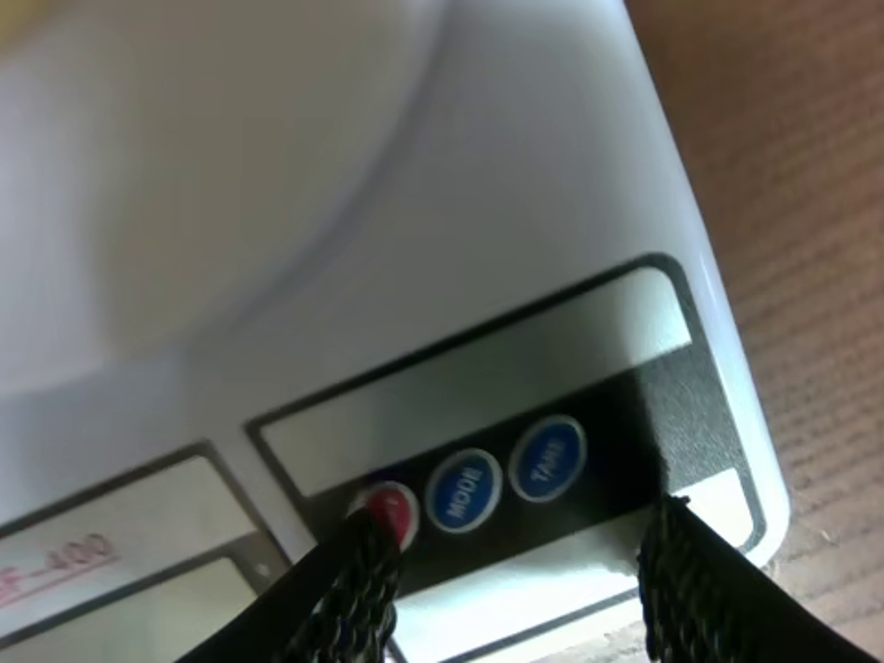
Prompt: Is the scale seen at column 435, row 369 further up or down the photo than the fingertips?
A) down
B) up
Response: B)

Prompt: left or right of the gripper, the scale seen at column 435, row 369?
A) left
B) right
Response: A)

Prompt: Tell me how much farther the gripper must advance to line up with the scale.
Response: 0.6 cm

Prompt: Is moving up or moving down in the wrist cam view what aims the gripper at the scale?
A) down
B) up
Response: B)

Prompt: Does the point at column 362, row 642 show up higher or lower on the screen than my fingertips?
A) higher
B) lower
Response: B)

